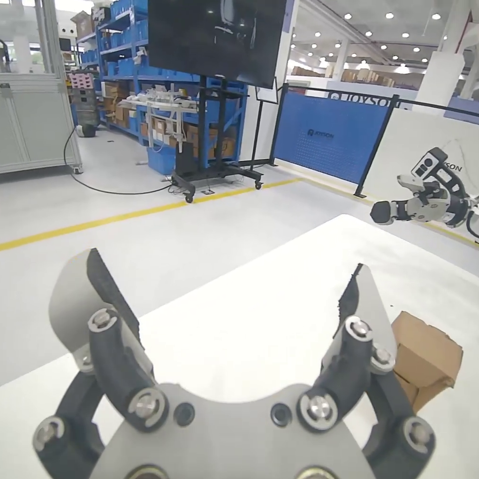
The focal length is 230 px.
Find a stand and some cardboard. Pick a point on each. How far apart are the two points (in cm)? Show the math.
Stand: at (187, 171), depth ≈ 235.6 cm
Cardboard: at (427, 362), depth ≈ 23.8 cm
Gap in the image plane ≈ 122.2 cm
Depth gap = 235.6 - 23.8 = 211.8 cm
Total distance = sqrt(gap in the image plane^2 + depth gap^2) = sqrt(122.2^2 + 211.8^2) = 244.5 cm
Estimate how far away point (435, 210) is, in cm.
42.3
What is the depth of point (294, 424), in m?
0.055
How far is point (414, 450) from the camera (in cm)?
5.7
